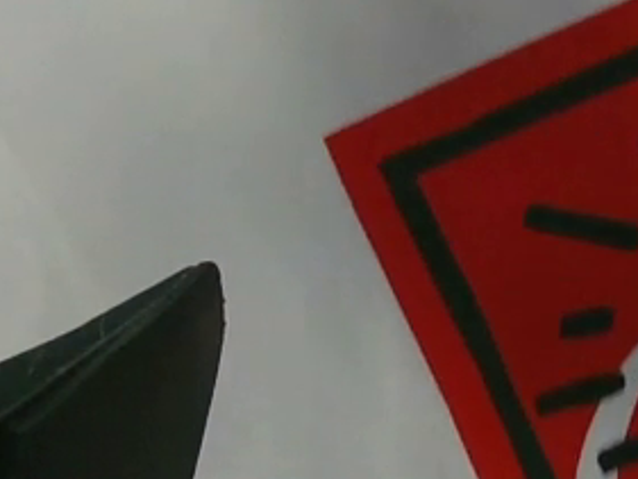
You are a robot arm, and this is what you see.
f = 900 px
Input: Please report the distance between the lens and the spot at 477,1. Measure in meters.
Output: 0.190 m
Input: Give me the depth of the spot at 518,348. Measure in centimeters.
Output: 20.2 cm
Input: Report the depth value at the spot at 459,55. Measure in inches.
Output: 7.6 in
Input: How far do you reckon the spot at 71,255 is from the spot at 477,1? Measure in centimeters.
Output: 12.0 cm
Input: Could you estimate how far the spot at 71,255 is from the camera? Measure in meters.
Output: 0.237 m
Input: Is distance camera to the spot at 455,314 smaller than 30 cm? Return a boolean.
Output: true
